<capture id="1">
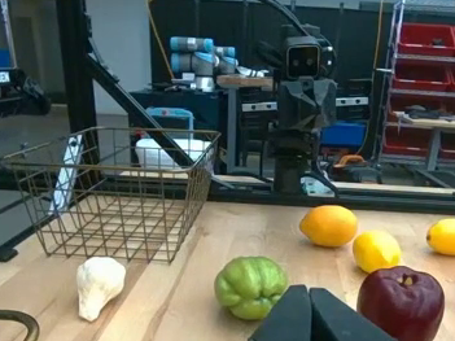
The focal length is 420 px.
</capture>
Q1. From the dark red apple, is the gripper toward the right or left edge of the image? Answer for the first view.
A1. left

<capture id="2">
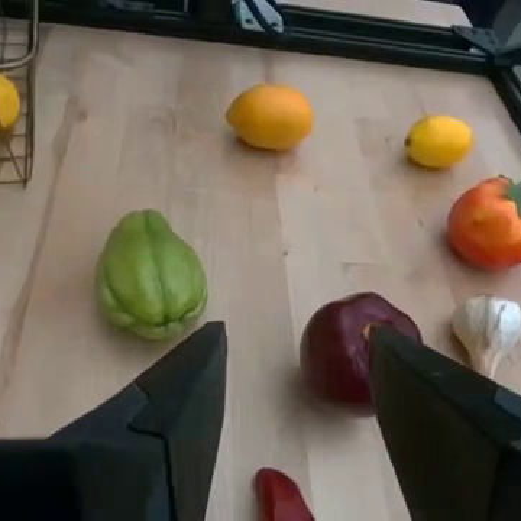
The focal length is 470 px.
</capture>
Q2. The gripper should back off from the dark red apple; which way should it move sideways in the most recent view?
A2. left

